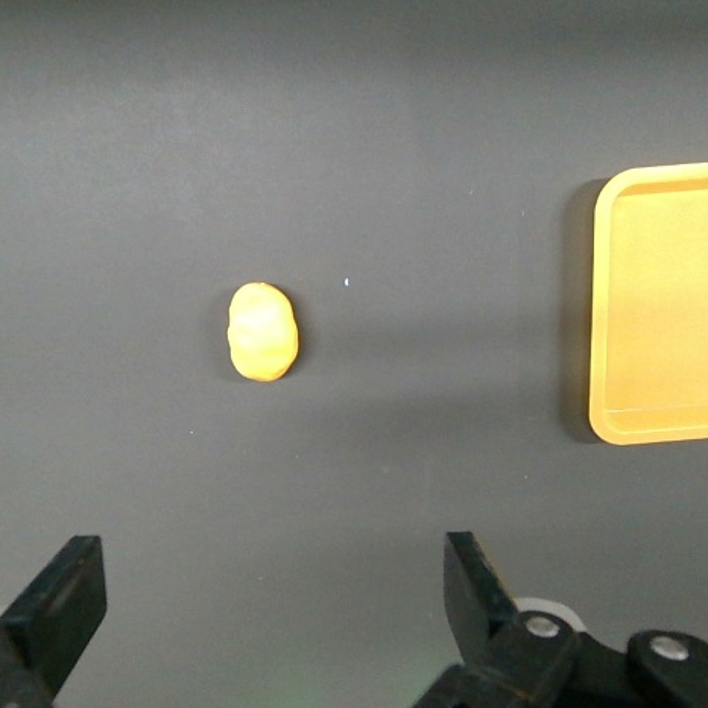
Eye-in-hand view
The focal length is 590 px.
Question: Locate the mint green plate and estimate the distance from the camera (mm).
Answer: I can't answer that: there isn't a mint green plate in the photo.

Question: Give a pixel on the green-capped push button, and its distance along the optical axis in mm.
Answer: I don't see any green-capped push button in this image.

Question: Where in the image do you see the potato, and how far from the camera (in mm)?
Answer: (265, 333), 531 mm

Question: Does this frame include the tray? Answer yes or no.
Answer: yes

